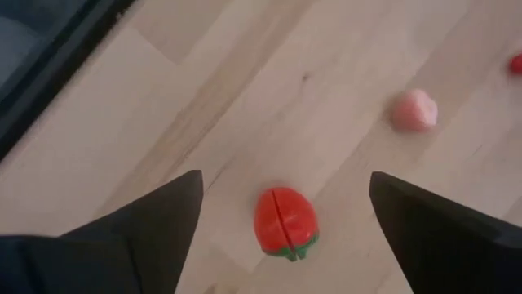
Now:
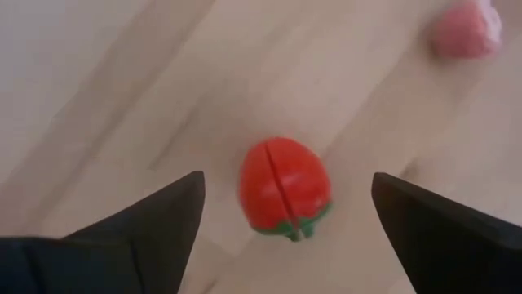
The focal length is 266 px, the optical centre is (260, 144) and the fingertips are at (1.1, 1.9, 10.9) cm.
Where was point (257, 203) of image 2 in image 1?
[266, 234]
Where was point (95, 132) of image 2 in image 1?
[157, 180]
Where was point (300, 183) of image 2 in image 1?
[296, 220]
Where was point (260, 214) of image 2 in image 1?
[268, 241]
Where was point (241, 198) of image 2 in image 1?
[256, 229]
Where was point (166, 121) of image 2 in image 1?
[206, 173]
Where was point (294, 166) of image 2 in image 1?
[292, 208]
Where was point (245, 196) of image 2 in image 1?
[259, 228]
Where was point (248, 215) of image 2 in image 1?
[260, 242]
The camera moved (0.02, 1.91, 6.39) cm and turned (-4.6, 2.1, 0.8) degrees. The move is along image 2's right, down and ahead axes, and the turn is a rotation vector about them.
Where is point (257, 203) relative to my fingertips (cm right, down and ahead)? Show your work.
Same point in image 1: (266, 234)
Lens distortion: small
Without the rotation = (266, 234) rotated by (4.6, -2.1, -0.8) degrees = (257, 211)
Disparity in y = 211 − 203 = 8 px, too small to triangulate
Depth by eye ≈ 11.4 cm
Right of the camera = (x − centre x) × depth ÷ focal length = (257 − 260) × 11.4 ÷ 266 = -0.1 cm
Down from the camera = (y − centre y) × depth ÷ focal length = (203 − 144) × 11.4 ÷ 266 = 2.5 cm
From the fingertips = (right, down, depth) − fingertips = (-0.1, 2.5, 11.4) − (1.1, 1.9, 10.9) = (-1.2, 0.6, 0.5) cm
If I closed now, would that point be between the fingertips? yes
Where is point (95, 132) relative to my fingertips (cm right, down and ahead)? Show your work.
Same point in image 1: (157, 180)
Lens distortion: small
Without the rotation = (157, 180) rotated by (4.6, -2.1, -0.8) degrees = (147, 160)
Disparity in x = 147 − 95 = 52 px
Pixels from centre = 147 − 260 = -113 px
Depth = (focal length × move right − pixels from centre × move ahead) ÷ disparity = (266 × 0.02 − (-113) × 6.39) ÷ 52 = (5.32 − (-722.07)) ÷ 52 = 727.39 ÷ 52 = 14.0 cm
Right of the camera = (x − centre x) × depth ÷ focal length = (95 − 260) × 14.0 ÷ 266 = -8.7 cm
Down from the camera = (y − centre y) × depth ÷ focal length = (132 − 144) × 14.0 ÷ 266 = -0.6 cm
From the fingertips = (right, down, depth) − fingertips = (-8.7, -0.6, 14.0) − (1.1, 1.9, 10.9) = (-9.8, -2.5, 3.1) cm
If I closed now, would that point be between the fingertips? no
